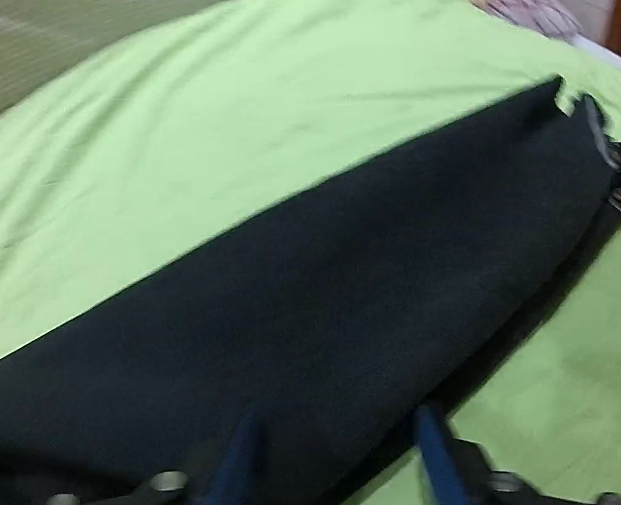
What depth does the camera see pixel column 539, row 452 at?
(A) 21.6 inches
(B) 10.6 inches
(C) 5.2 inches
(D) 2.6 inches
C
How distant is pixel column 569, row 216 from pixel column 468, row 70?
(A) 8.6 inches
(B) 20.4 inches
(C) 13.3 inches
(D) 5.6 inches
A
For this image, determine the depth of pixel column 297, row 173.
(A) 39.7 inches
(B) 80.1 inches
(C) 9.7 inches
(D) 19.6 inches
C
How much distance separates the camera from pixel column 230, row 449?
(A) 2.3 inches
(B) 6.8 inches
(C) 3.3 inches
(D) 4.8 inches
C
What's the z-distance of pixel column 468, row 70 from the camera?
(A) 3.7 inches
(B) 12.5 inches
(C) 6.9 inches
B
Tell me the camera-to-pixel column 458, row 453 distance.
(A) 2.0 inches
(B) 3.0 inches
B
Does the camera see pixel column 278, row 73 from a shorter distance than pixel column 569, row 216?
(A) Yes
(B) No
B
